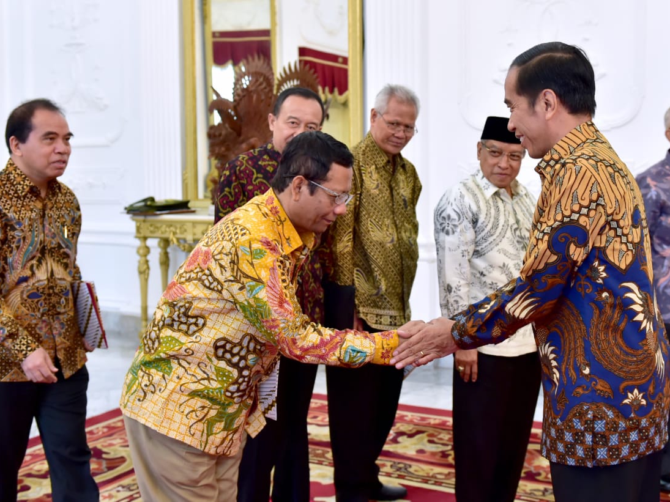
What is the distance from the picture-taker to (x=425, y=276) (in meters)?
5.69

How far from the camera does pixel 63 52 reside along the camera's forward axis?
723 cm

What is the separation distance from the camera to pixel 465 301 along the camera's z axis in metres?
2.73

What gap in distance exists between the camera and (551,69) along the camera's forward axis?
1.75 meters

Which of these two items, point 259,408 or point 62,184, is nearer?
point 259,408

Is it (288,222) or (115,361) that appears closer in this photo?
(288,222)

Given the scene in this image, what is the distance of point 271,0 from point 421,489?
4.21 metres

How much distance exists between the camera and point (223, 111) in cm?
614

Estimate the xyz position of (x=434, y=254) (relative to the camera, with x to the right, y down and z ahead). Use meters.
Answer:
(0.72, 0.02, 5.60)

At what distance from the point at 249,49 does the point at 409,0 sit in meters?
1.48

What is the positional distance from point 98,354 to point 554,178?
18.2 feet

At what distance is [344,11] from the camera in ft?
19.4

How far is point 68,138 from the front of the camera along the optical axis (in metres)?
2.94

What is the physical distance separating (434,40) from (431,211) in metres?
1.22

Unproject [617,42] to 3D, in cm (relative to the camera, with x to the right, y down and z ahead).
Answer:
(181, -134, 500)

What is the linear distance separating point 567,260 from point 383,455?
8.29ft

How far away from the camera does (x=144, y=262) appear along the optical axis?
641cm

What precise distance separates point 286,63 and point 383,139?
10.5ft

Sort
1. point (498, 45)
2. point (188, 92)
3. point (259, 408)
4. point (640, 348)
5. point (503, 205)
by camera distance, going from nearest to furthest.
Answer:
point (640, 348), point (259, 408), point (503, 205), point (498, 45), point (188, 92)

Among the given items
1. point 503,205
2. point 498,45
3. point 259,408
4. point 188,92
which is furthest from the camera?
point 188,92

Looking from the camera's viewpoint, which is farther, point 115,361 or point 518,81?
point 115,361

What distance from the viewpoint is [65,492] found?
2.84 meters

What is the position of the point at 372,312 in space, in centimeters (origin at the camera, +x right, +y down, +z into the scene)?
(15, 25, 319)
